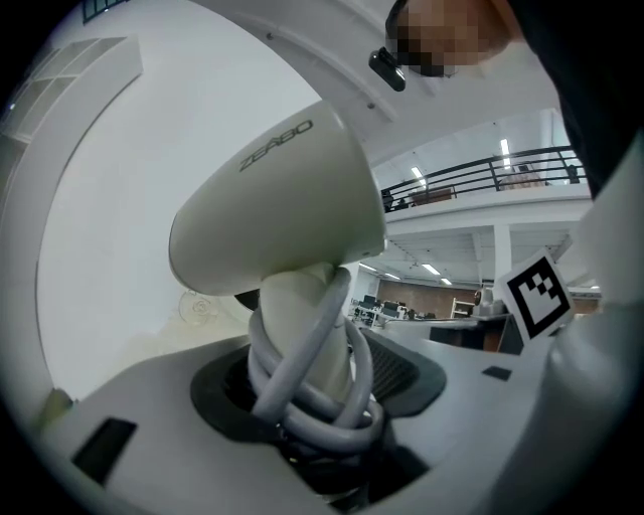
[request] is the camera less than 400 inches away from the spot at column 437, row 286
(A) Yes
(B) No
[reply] (A) Yes
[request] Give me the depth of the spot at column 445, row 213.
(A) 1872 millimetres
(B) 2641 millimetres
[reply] (A) 1872 millimetres
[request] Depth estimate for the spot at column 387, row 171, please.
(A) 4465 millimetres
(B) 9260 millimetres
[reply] (A) 4465 millimetres
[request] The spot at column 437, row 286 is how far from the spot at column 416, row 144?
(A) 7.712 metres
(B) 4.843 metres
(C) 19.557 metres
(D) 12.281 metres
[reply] (B) 4.843 metres
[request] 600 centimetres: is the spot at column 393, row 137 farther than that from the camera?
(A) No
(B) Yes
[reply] (A) No
